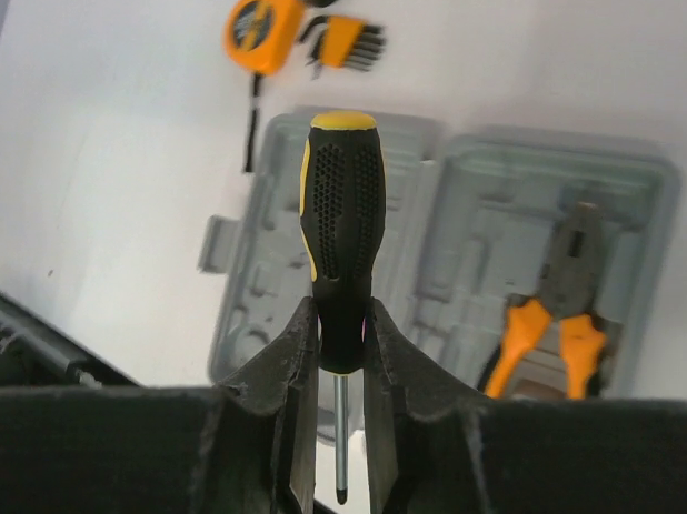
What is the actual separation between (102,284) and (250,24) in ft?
0.89

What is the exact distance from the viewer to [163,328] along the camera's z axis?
14.65 inches

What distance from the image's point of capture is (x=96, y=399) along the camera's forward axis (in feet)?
0.11

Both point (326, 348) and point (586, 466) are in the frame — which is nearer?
point (586, 466)

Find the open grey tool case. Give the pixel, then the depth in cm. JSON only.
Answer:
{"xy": [468, 233], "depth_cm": 25.2}

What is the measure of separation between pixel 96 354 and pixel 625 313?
16.83 inches

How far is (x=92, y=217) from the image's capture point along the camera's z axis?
1.409 ft

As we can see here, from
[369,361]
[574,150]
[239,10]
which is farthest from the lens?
[239,10]

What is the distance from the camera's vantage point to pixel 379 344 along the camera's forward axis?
0.10 m

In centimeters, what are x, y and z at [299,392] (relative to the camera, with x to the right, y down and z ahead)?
(-0.7, 2.3, 7.4)

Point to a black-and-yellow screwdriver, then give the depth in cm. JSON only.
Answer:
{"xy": [345, 233], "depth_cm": 12.0}

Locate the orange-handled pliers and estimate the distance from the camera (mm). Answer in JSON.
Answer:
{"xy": [569, 281], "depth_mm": 219}

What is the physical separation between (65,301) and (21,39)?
1.099ft

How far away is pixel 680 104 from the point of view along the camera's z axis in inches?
8.61

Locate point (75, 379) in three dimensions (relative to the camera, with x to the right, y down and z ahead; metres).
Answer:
(-0.256, 0.117, 0.414)

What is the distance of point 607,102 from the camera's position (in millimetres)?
234

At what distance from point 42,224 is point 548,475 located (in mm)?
556

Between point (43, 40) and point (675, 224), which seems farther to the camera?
point (43, 40)

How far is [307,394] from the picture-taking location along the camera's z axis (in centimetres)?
7.8

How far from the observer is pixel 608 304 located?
215mm
